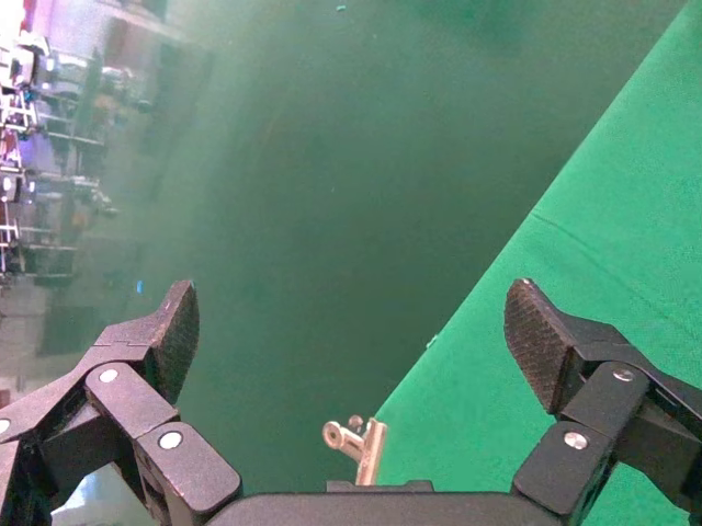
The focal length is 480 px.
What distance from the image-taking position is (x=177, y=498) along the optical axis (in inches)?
2.92

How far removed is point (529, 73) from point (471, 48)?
5.8 centimetres

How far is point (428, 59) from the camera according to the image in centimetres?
41.5

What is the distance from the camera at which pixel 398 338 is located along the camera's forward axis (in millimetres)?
453

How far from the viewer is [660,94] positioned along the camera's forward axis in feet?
0.92

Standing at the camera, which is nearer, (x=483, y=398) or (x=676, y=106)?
(x=676, y=106)

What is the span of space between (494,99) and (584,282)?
154mm

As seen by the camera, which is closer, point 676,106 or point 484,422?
point 676,106

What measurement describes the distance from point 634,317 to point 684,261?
4.1 cm

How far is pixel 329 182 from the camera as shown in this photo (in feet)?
1.72

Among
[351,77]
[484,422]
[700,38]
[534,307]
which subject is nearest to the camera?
[534,307]

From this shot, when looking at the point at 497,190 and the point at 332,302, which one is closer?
the point at 497,190

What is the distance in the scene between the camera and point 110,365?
0.341 feet

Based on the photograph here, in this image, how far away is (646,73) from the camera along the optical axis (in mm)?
285

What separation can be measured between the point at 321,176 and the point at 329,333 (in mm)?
176

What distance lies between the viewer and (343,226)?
509 millimetres

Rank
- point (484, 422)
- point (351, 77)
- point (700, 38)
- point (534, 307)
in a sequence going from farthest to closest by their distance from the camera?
point (351, 77) → point (484, 422) → point (700, 38) → point (534, 307)

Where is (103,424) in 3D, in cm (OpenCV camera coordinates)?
(-5.2, 3.4, 9.7)

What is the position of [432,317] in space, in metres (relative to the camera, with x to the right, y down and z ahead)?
(0.071, 0.048, 0.422)

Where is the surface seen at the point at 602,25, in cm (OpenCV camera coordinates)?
(15.9, -15.1, 31.3)

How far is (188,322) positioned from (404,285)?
319mm

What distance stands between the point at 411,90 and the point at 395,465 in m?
0.34

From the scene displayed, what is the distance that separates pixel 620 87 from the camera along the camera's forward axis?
306 mm
